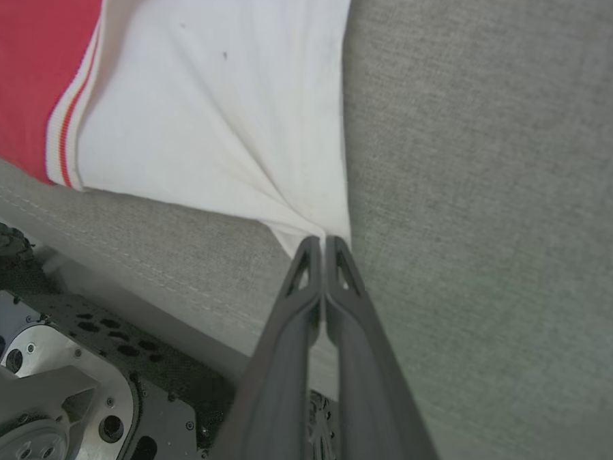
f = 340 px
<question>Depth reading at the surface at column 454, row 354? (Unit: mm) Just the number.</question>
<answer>126</answer>
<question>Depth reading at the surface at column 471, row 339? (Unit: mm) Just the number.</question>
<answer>126</answer>
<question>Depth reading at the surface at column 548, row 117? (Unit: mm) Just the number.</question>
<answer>120</answer>
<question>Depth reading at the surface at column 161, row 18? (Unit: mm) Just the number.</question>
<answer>152</answer>
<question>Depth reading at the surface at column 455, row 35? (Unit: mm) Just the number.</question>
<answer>120</answer>
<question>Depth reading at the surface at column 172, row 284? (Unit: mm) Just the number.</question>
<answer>147</answer>
